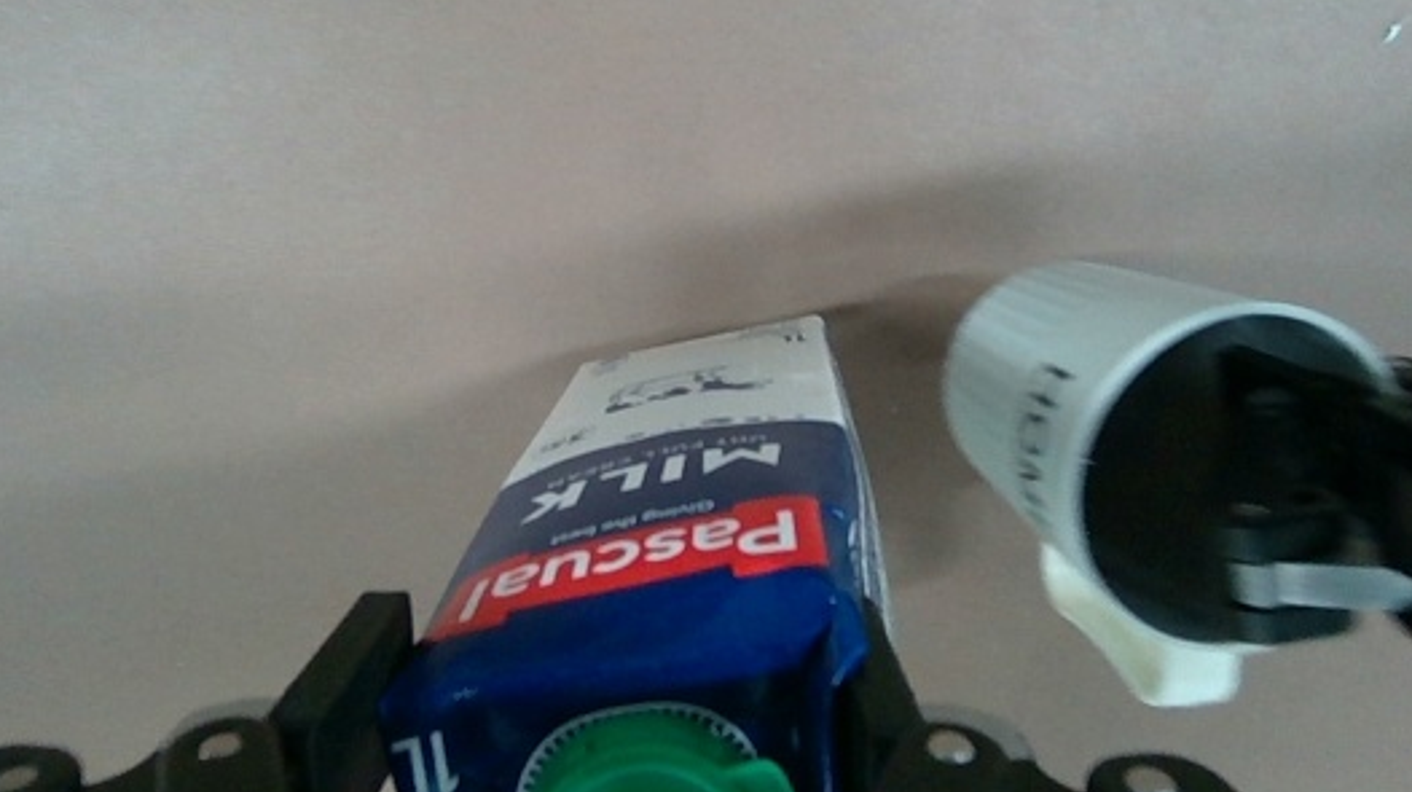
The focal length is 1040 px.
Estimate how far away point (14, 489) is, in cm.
35.9
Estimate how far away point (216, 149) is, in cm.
34.4
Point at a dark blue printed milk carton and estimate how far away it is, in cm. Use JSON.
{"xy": [608, 712], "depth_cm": 12.3}
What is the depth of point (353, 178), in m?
0.347
